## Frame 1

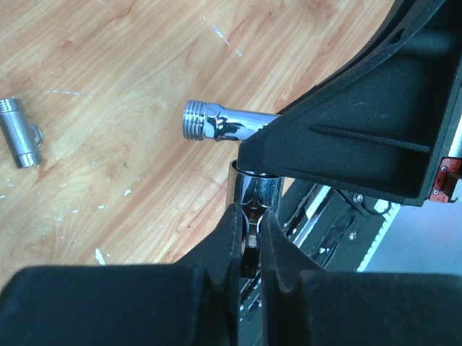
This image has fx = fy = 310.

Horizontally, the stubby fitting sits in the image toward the left.
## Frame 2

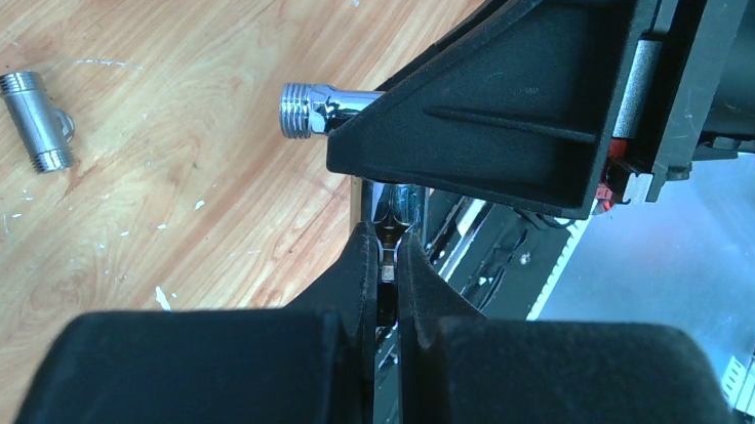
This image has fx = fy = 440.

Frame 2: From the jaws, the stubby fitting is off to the left as seen in the photo.
